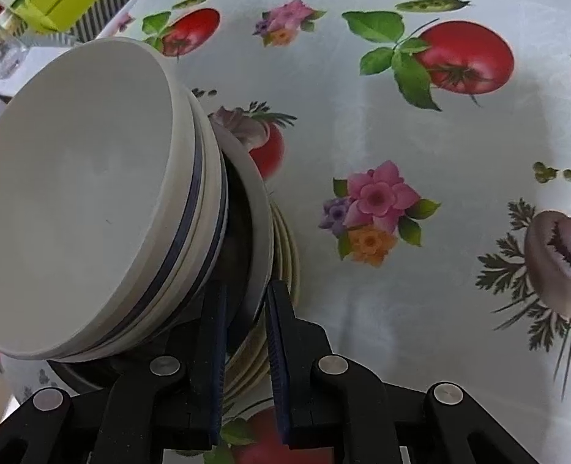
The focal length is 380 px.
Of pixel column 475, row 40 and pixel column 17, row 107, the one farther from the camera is pixel column 475, row 40.
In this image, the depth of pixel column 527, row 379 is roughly 137 mm.
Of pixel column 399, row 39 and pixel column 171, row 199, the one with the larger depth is pixel column 399, row 39.
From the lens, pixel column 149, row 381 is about 72 mm away.
